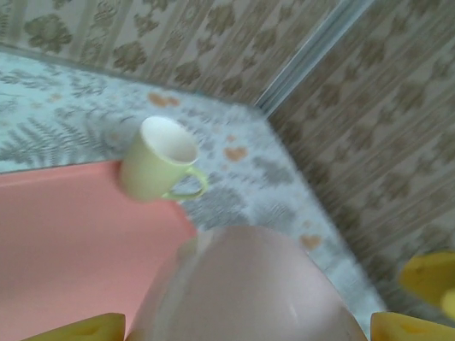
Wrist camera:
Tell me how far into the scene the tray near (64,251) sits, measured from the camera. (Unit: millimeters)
About 366 millimeters from the camera.
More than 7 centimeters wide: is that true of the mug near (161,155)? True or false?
True
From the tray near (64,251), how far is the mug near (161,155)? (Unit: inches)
Estimated: 6.0 inches.
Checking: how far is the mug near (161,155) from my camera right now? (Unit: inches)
The depth is 15.7 inches.
